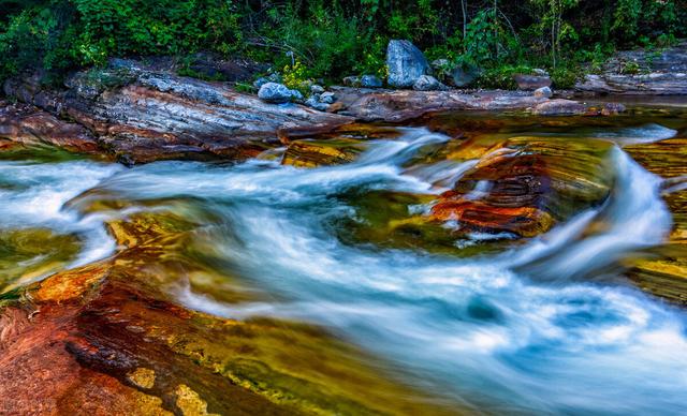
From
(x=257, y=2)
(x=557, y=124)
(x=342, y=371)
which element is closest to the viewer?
(x=342, y=371)

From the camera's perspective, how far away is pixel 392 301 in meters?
3.84

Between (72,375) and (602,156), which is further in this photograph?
(602,156)

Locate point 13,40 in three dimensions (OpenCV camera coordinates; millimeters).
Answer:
(-5990, -3049, 9047)

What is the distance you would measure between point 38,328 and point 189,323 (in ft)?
2.51

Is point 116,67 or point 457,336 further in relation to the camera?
point 116,67

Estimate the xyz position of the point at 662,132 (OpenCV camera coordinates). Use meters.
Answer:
(4.14, -0.98, 6.46)

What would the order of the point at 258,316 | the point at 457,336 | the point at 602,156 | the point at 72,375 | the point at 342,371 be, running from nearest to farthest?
the point at 72,375 → the point at 342,371 → the point at 258,316 → the point at 457,336 → the point at 602,156

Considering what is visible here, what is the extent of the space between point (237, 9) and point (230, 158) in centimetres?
548

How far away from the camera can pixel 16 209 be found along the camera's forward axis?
6.02 meters

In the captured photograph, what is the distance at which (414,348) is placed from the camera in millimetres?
3195

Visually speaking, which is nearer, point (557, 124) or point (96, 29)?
point (557, 124)

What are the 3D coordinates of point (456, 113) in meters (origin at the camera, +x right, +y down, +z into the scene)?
(1.82, -1.53, 8.02)

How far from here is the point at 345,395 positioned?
2.15m

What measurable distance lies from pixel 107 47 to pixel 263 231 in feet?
20.5

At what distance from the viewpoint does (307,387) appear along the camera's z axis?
7.04 feet

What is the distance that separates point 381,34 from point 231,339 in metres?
10.1

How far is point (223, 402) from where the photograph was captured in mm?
1927

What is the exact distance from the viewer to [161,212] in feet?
16.5

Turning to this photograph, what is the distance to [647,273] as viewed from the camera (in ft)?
11.5

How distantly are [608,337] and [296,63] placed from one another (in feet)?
24.6

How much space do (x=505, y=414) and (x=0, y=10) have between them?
39.2 feet

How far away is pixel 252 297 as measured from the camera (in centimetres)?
335
